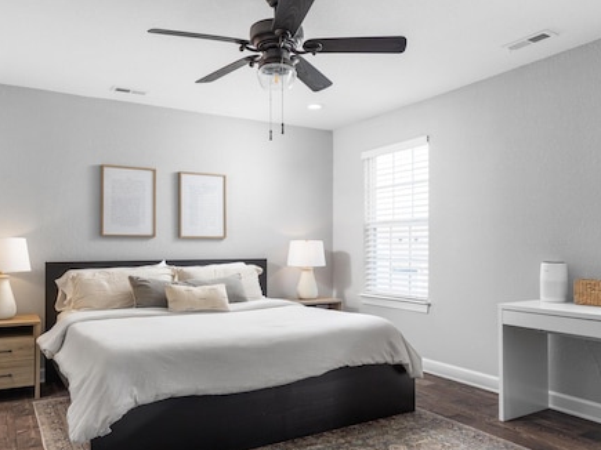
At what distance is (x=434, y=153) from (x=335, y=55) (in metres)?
1.53

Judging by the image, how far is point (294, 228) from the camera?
5.73 meters

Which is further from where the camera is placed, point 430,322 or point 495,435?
point 430,322

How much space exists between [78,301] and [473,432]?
3058mm

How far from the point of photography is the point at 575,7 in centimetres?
300

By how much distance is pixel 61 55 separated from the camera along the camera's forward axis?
3.60 meters

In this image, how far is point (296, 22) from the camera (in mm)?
2532

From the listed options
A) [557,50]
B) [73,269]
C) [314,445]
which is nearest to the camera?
[314,445]

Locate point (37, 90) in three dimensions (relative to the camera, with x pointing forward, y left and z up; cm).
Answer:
(436, 227, 116)

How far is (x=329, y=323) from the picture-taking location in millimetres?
3343

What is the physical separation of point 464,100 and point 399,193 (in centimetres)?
110

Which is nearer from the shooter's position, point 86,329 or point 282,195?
point 86,329

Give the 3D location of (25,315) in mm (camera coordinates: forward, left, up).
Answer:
(4071, 2267, -747)

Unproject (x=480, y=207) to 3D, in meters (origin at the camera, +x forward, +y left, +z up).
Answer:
(4.26, -1.48, 0.14)

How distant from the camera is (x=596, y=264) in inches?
136

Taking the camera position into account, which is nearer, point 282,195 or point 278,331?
point 278,331

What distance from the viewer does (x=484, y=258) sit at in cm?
421

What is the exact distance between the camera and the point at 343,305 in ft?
19.0

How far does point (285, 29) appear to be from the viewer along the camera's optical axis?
8.49 feet

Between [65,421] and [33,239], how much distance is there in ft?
5.66

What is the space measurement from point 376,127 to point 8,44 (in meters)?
3.38

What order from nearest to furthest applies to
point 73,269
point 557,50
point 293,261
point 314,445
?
point 314,445, point 557,50, point 73,269, point 293,261

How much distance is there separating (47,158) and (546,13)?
3928mm
